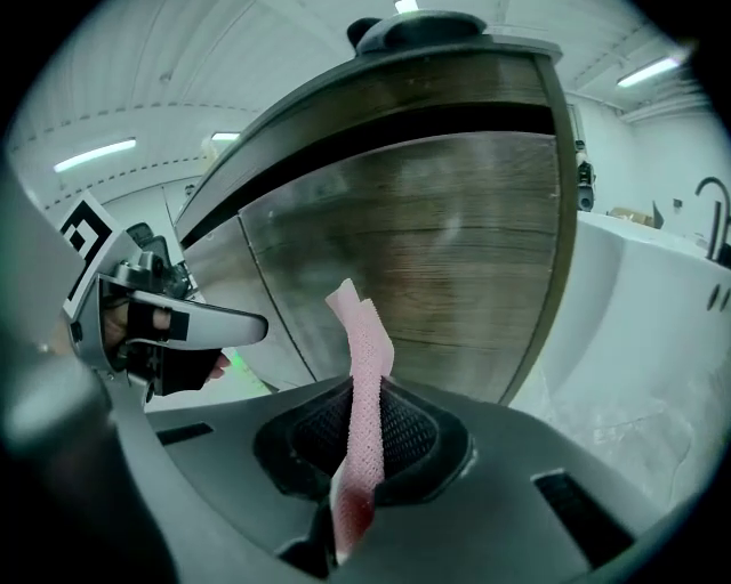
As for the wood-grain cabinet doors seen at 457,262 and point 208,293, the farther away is point 208,293.
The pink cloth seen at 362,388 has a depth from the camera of 8 centimeters.
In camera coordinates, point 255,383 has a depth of 68 centimeters.
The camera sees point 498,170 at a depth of 10 centimeters.
